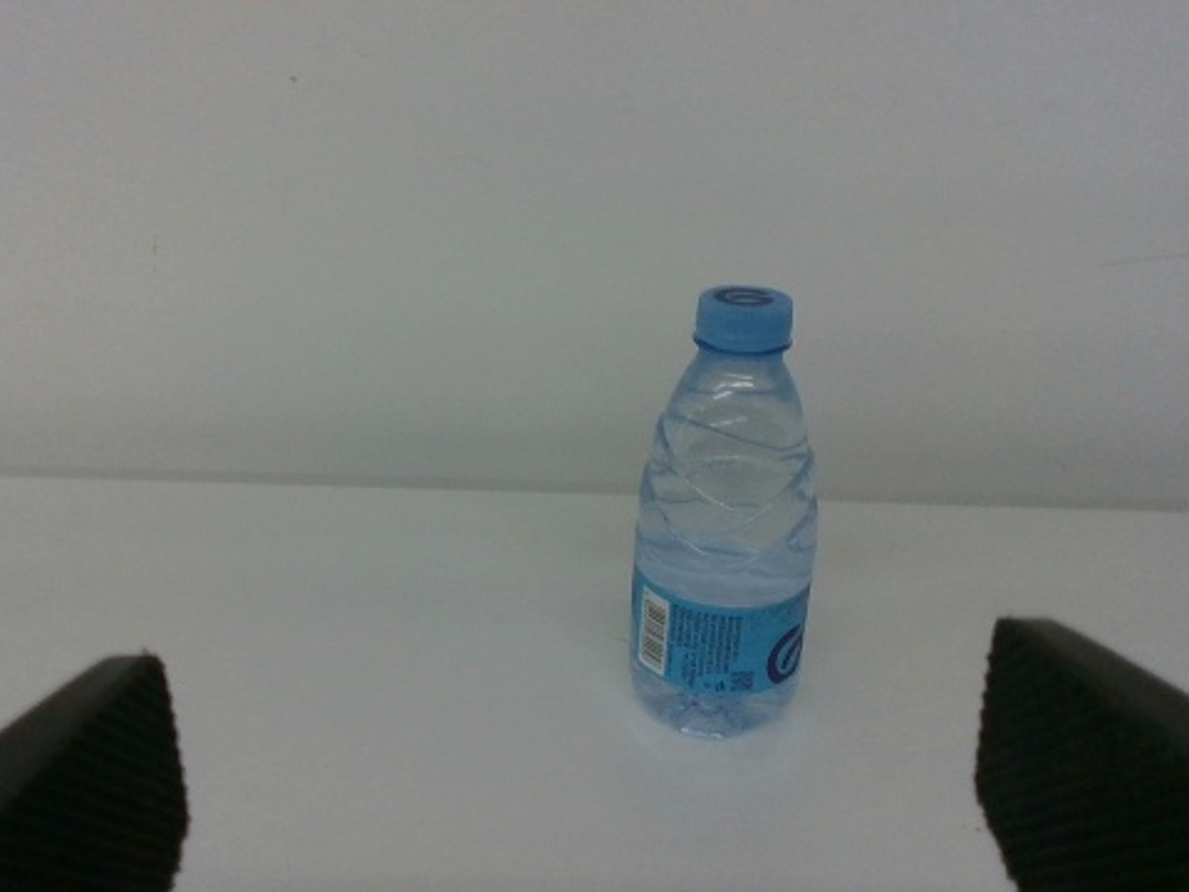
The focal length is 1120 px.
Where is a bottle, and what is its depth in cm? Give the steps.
Pixel: (727, 524)
Endpoints: (641, 504), (816, 519)
Span in pixels = √((816 - 641)² + (519 - 504)²) = 176 px
Real span ≈ 6.0 cm
Depth = focal length × real span / span in pixels = 1120 × 6.0 / 176 = 38.2 cm
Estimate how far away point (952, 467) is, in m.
0.659
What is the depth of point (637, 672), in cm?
41.4
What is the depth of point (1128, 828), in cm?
9.2
